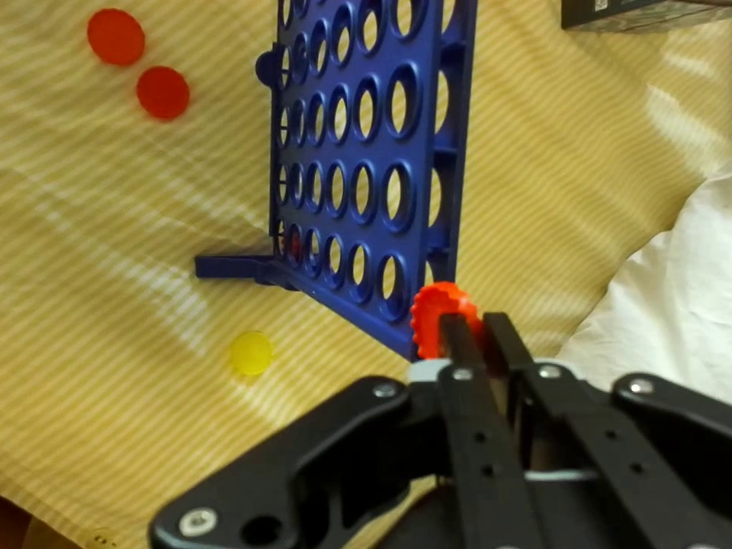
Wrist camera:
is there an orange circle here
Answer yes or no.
Yes
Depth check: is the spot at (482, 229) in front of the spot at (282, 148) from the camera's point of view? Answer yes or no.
No
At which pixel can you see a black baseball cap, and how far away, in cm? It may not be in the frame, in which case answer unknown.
unknown
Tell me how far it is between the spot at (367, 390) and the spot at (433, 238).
Approximately 9.5 centimeters
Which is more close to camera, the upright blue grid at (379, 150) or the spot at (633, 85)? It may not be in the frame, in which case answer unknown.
The upright blue grid at (379, 150)
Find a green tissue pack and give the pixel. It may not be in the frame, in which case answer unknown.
unknown
